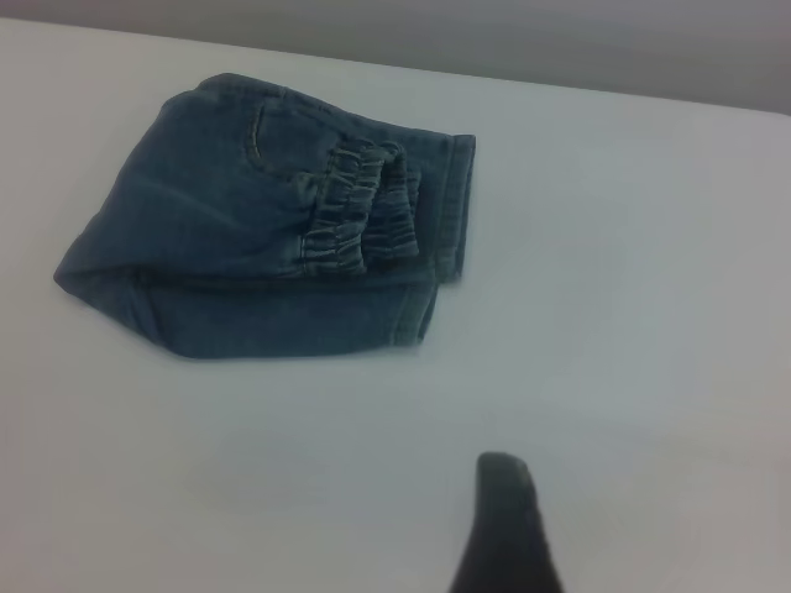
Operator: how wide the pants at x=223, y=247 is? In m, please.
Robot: 0.27 m
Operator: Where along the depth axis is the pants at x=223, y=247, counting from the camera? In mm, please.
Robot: 548 mm
